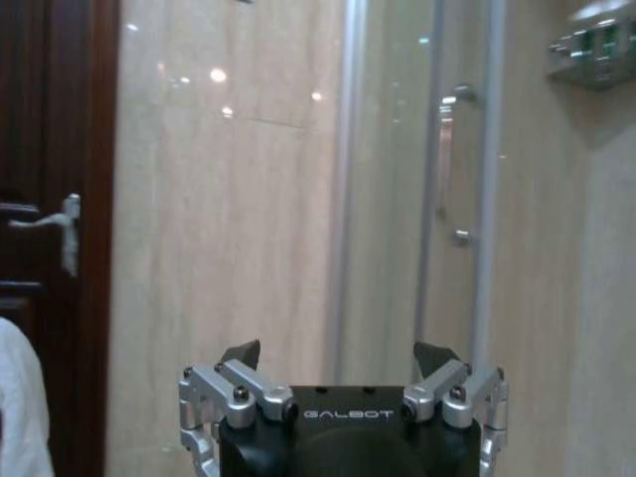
- From where this photo was taken, how far away is the spot at column 244, row 257? Round it.
- About 78 centimetres
- Give the 3D distance separating the spot at column 603, row 60 and the spot at column 244, row 257. Round it.
- About 104 centimetres
- Give me the direct distance from the spot at column 328, row 96 to the spot at column 380, row 132. Round it.
- About 15 centimetres
- Estimate the camera's range to the spot at column 380, row 132. Round it.
- About 83 centimetres
